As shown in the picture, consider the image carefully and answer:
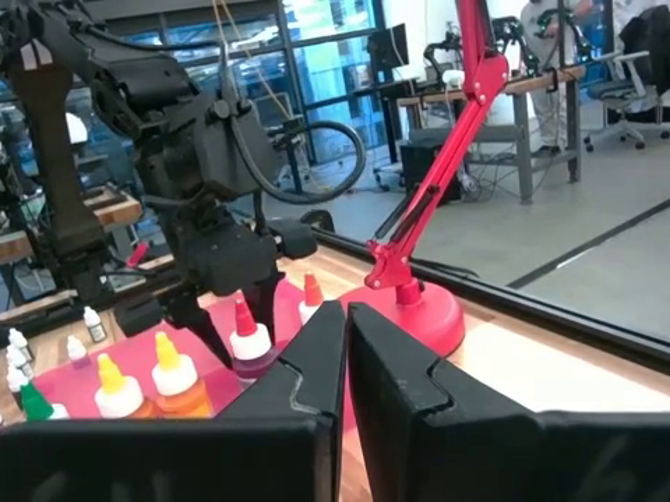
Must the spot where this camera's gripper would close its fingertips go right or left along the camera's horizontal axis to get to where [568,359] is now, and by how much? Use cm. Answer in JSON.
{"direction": "right", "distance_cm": 18.6}

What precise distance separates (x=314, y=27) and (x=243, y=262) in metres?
4.189

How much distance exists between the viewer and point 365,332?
8.8cm

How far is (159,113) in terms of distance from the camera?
324 millimetres

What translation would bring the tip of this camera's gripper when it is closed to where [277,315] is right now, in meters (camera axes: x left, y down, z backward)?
(0.066, 0.051, -0.373)

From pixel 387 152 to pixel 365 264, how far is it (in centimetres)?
401.8

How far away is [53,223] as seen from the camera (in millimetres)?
599

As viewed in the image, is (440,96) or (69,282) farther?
(440,96)

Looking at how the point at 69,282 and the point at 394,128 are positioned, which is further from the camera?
the point at 394,128

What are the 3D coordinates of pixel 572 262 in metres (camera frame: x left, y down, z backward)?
(-1.107, 0.056, -2.181)

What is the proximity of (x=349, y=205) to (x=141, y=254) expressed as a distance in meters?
3.001

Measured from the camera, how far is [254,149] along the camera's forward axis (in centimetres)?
31.2

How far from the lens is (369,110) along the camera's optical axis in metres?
4.358

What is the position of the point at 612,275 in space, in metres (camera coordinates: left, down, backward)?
(-1.189, 0.105, -2.016)

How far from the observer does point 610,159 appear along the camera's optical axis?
142.38 inches

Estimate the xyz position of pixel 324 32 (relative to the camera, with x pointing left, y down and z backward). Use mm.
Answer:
(99, -1972, -4088)

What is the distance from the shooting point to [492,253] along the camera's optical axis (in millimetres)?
2458

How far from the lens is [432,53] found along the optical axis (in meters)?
3.588

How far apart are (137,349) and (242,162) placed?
23.7 cm

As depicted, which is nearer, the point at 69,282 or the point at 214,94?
the point at 214,94

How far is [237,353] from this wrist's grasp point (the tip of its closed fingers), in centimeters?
22.4

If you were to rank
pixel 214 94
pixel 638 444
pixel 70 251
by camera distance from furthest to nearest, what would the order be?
pixel 70 251
pixel 214 94
pixel 638 444

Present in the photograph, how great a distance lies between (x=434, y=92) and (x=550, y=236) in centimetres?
156.7

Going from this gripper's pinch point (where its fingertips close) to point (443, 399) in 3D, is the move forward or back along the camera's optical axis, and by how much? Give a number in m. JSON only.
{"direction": "back", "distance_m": 0.046}

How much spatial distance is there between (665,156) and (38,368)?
13.317 ft

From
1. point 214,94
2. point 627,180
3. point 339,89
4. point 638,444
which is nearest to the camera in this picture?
point 638,444

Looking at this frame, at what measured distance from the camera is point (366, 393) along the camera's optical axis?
85 mm
